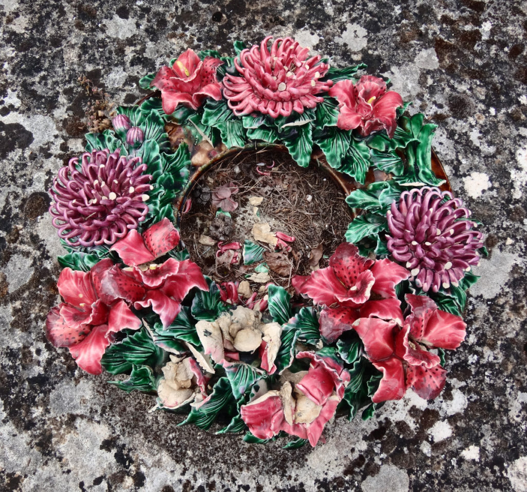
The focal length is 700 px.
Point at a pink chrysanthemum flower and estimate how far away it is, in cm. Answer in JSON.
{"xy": [276, 79], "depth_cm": 62.7}
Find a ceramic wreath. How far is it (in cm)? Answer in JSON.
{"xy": [248, 321], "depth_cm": 63.9}
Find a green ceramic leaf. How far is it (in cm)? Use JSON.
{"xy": [132, 353], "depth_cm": 62.5}
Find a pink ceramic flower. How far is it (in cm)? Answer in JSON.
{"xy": [352, 290], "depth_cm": 59.1}
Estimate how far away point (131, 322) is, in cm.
57.9
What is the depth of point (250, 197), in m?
0.75
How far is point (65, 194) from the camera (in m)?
0.60
